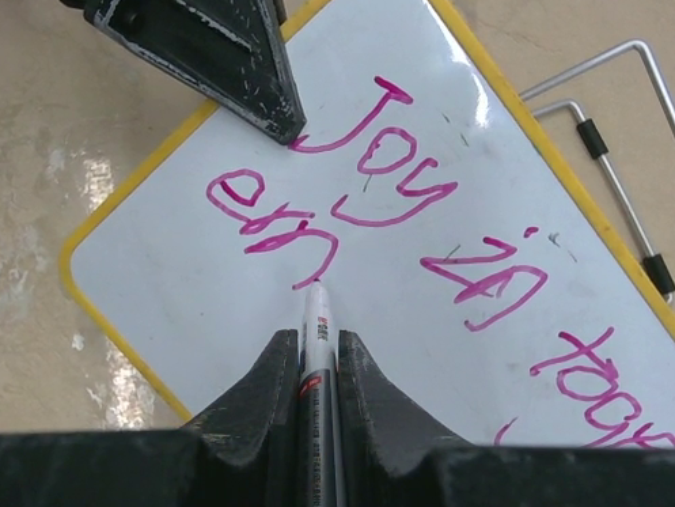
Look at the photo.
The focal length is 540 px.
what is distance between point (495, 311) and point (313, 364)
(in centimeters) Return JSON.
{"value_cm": 11.0}

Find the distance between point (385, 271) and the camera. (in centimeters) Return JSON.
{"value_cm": 22.1}

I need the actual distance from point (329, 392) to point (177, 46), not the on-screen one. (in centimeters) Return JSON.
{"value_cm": 14.6}

